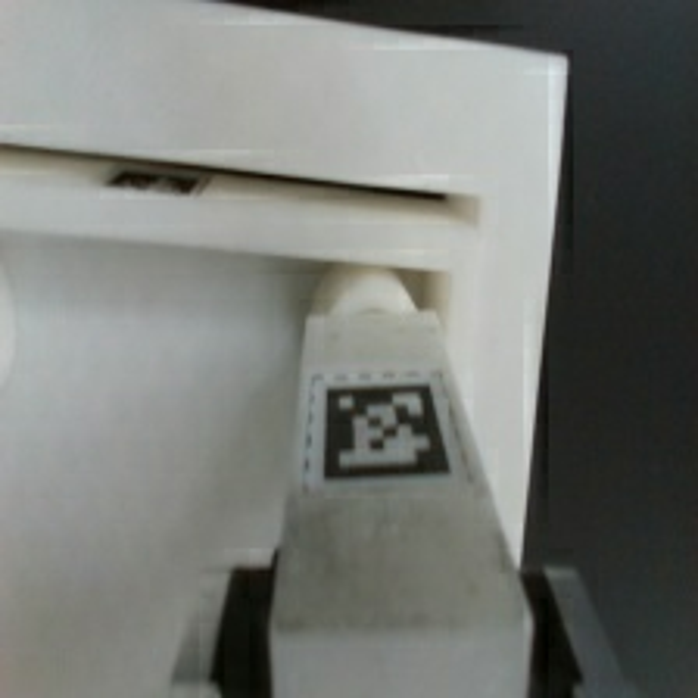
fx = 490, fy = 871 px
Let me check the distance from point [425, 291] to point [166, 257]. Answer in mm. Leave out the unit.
74
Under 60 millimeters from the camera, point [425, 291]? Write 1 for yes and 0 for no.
0
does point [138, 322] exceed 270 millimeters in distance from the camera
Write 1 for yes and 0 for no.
0
